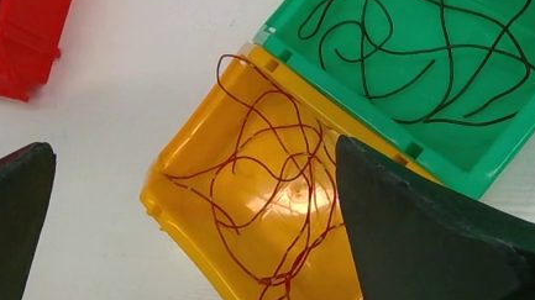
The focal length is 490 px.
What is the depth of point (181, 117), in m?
0.40
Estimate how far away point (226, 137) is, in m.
0.36
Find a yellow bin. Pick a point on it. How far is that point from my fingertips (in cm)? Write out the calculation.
Where the fingertips would meet: pixel (192, 150), depth: about 14.9 cm
Yellow bin: pixel (269, 220), depth: about 33.3 cm
Forward = object depth - fingertip depth = 33.3 - 14.9 = 18.4 cm
Right of the fingertips: about 4.6 cm
Down from the fingertips: about 7.2 cm
Total distance = sqrt(forward^2 + right^2 + down^2) = sqrt(18.4^2 + 4.6^2 + 7.2^2) = 20.3 cm
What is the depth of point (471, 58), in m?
0.30
